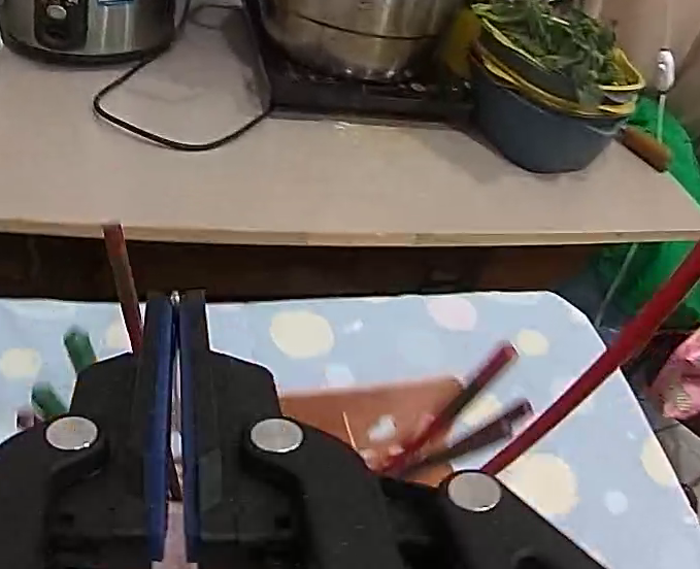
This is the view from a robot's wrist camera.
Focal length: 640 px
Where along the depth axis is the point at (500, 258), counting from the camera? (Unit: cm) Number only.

87.8

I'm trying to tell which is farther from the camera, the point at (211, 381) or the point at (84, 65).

point at (84, 65)

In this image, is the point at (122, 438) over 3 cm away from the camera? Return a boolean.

True

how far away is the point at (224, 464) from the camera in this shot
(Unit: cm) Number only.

8.3

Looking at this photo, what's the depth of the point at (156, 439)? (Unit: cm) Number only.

8.5

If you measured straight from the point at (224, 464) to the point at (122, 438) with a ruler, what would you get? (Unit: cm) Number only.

1.5

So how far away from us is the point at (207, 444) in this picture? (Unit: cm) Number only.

8.5

